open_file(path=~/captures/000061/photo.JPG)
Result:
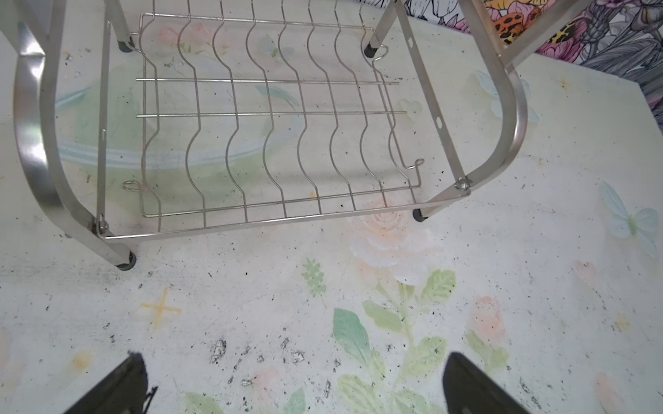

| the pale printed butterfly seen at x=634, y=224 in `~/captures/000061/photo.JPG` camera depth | 497 mm |
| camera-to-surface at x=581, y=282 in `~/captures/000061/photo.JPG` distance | 422 mm |
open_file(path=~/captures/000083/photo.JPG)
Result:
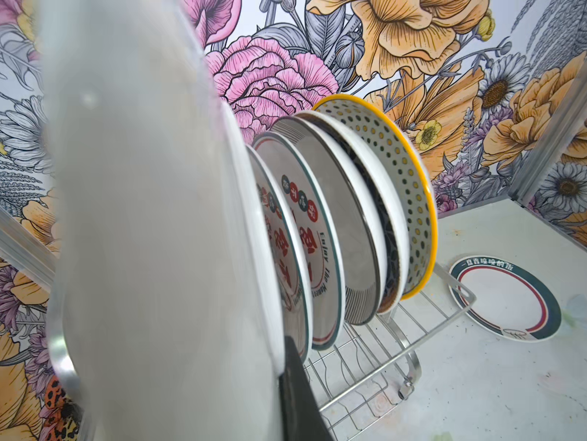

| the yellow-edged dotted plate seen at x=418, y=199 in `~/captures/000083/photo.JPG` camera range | 185 mm |
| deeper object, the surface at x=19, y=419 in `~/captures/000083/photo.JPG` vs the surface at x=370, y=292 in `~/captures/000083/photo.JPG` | the surface at x=19, y=419 in `~/captures/000083/photo.JPG` |
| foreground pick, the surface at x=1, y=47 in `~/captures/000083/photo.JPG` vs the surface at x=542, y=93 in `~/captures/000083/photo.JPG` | the surface at x=1, y=47 in `~/captures/000083/photo.JPG` |
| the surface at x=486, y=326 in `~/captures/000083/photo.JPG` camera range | 522 mm |
